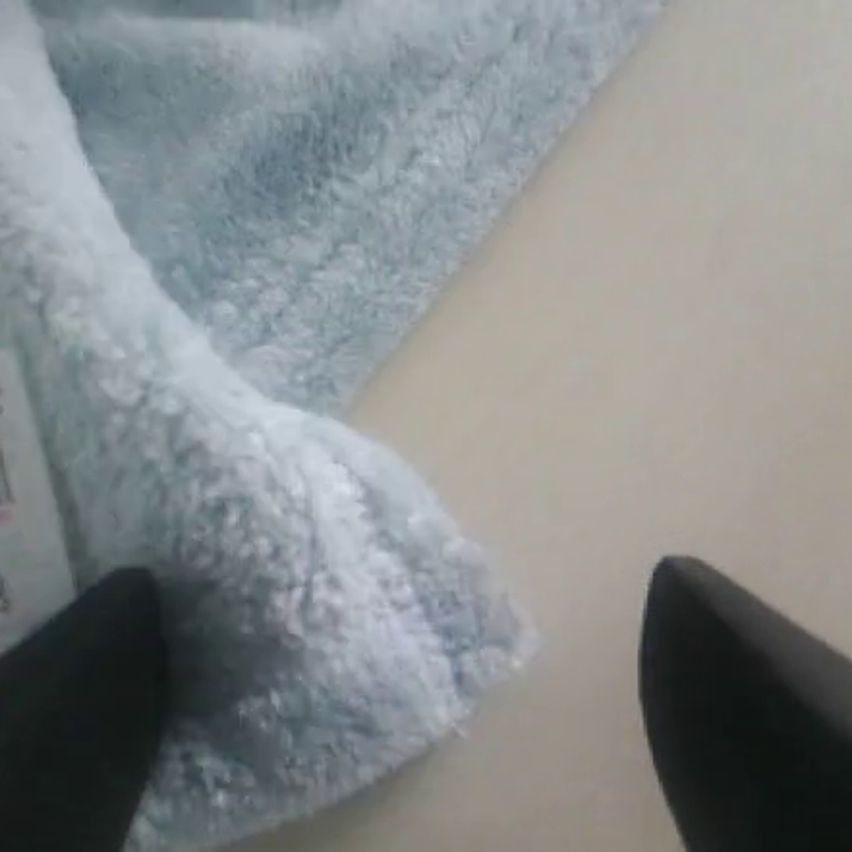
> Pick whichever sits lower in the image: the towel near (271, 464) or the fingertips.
The fingertips
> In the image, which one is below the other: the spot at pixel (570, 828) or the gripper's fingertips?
The spot at pixel (570, 828)
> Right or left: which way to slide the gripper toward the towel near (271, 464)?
Left
